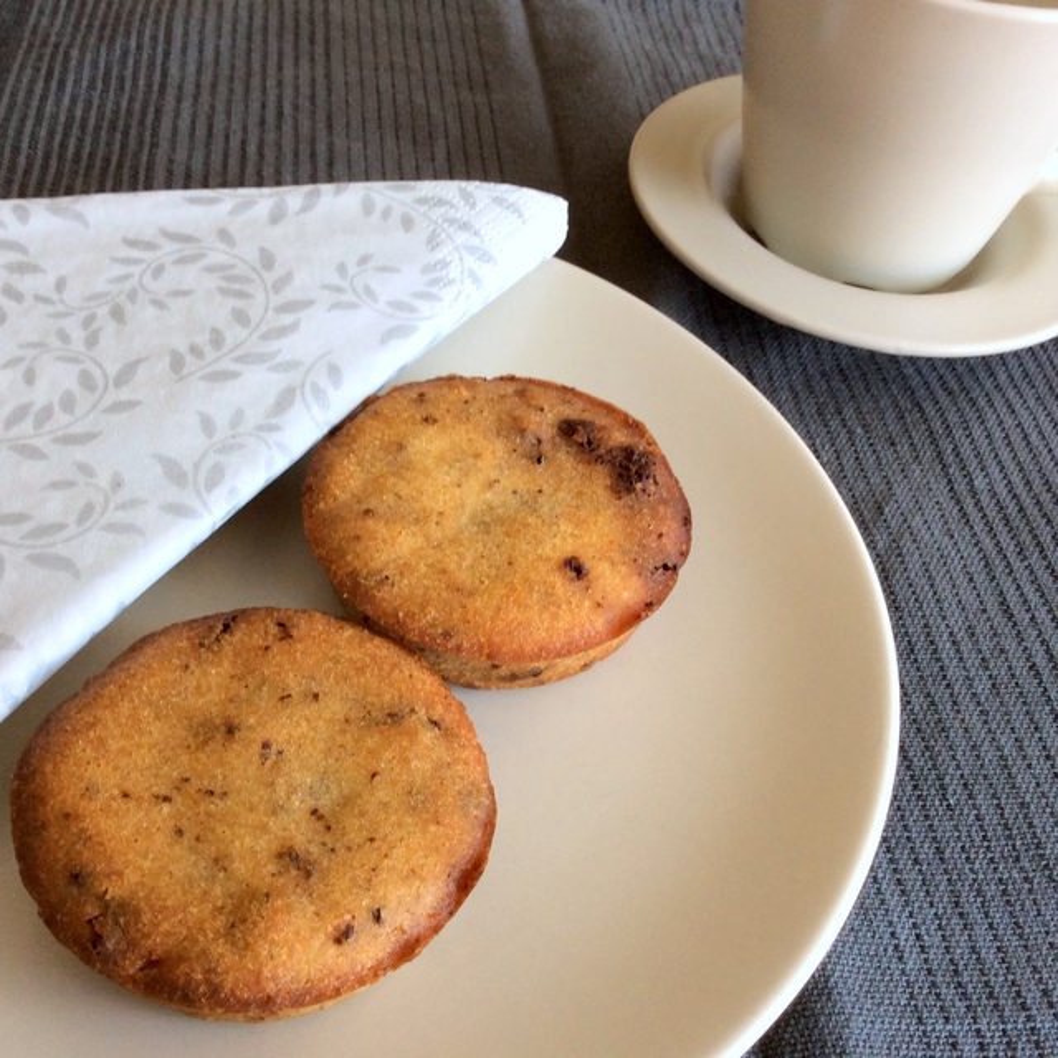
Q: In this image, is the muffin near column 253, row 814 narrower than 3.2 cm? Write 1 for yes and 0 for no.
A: 0
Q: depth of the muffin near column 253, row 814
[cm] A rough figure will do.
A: 25 cm.
